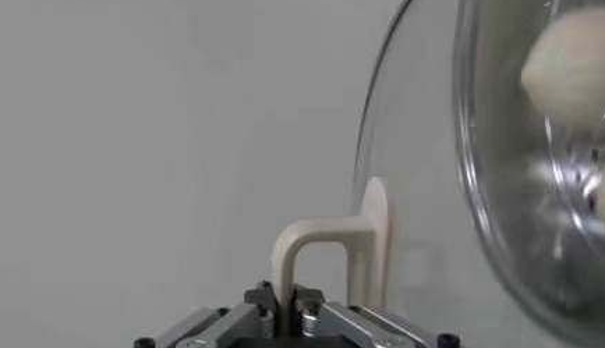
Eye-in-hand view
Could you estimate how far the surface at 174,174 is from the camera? 56.2 cm
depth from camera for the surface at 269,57 55.0 cm
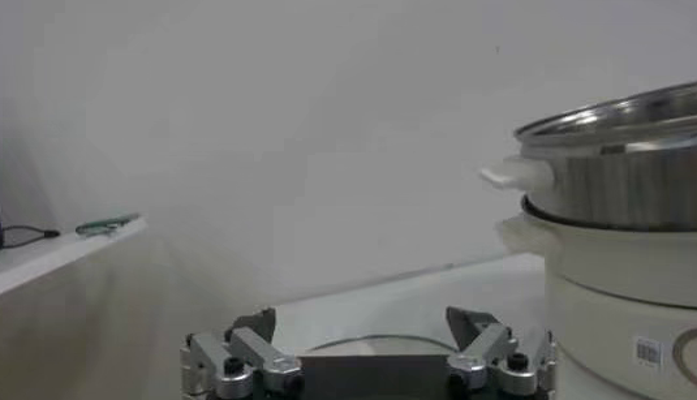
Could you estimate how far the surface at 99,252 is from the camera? 74.2 cm
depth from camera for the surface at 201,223 72.5 cm
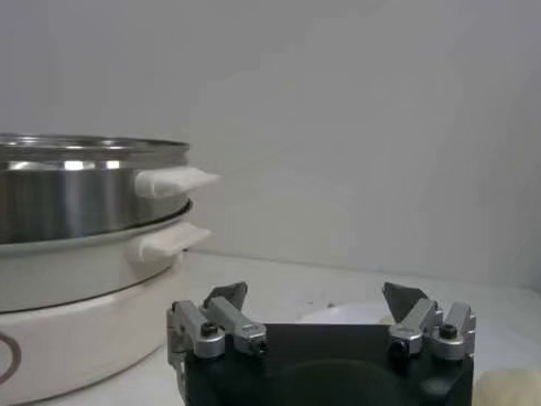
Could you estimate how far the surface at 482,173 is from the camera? 56.4 cm
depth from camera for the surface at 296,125 63.4 cm
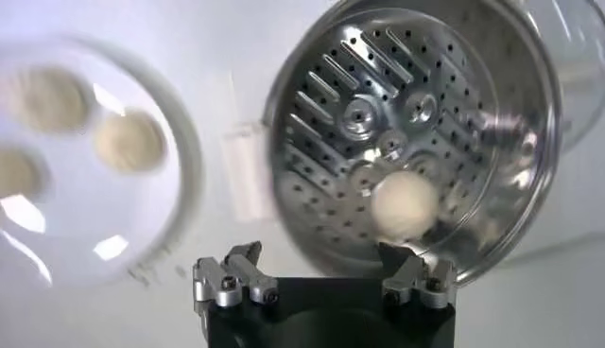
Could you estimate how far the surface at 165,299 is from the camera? 48.5 cm
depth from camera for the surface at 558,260 61.0 cm
